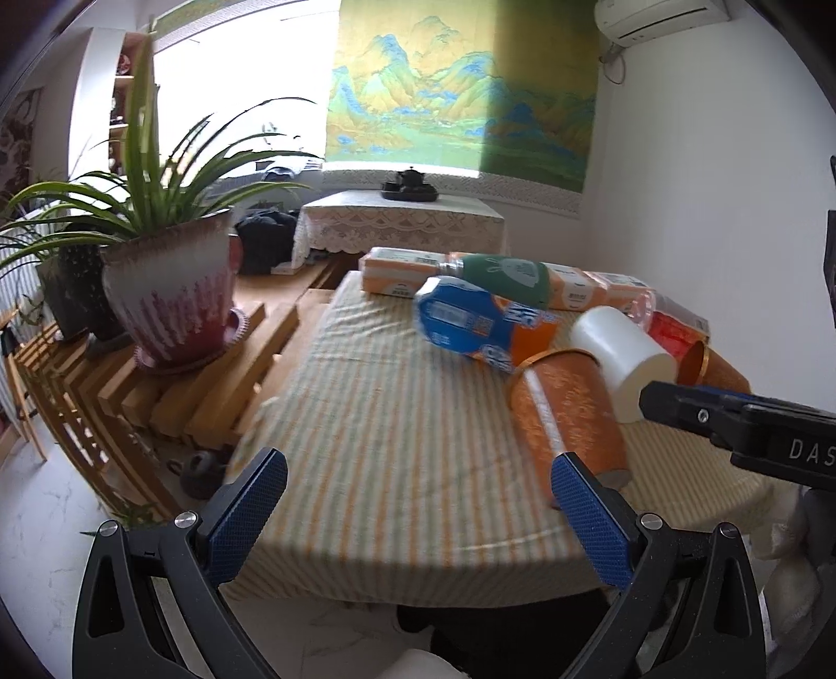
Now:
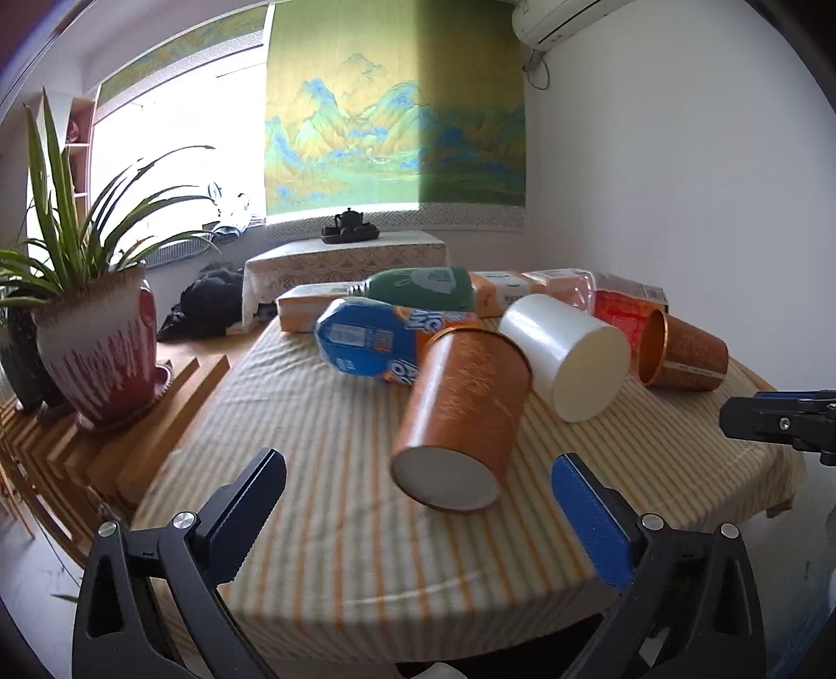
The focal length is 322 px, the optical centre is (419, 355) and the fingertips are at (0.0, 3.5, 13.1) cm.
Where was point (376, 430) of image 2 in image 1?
[467, 403]
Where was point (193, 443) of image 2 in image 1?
[289, 396]
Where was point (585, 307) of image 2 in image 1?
[640, 320]
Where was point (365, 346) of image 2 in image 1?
[465, 327]
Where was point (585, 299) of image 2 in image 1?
[641, 314]
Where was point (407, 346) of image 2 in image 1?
[503, 335]
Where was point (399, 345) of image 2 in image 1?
[496, 332]
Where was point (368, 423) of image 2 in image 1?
[459, 396]
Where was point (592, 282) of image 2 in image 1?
[652, 302]
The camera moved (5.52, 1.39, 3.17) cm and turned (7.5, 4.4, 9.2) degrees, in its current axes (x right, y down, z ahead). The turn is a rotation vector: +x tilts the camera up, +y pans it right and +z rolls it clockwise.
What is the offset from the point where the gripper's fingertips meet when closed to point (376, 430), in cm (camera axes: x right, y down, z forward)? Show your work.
Same point in image 1: (467, 403)
Lens distortion: small
With the camera's turn undone = (467, 403) rotated by (-7.5, -4.4, -9.2) degrees = (454, 440)
Parallax in x = 454 - 376 = 78 px
Pixels from centre = 454 - 419 = 35 px
Depth = (focal length * move right - pixels from centre * move ahead) / parallax = (322 * 5.52 - 35 * 3.17) / 78 = (1777.44 - 110.95) / 78 = 1666.49 / 78 = 21.4 cm
Right of the camera ~ -3.0 cm
Down from the camera ~ 5.1 cm
Offset = (right, down, depth) - fingertips = (-3.0, 5.1, 21.4) - (0.0, 3.5, 13.1) = (-3.0, 1.6, 8.3) cm
Would closing now pinch that exact spot? no
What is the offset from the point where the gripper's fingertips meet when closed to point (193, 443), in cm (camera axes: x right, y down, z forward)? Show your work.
Same point in image 1: (289, 396)
Lens distortion: too large to triangulate
Estimated depth ~ 18.4 cm
Right of the camera ~ -16.4 cm
Down from the camera ~ 6.3 cm
Offset = (right, down, depth) - fingertips = (-16.4, 6.3, 18.4) - (0.0, 3.5, 13.1) = (-16.4, 2.8, 5.3) cm
Would closing now pinch that exact spot? no
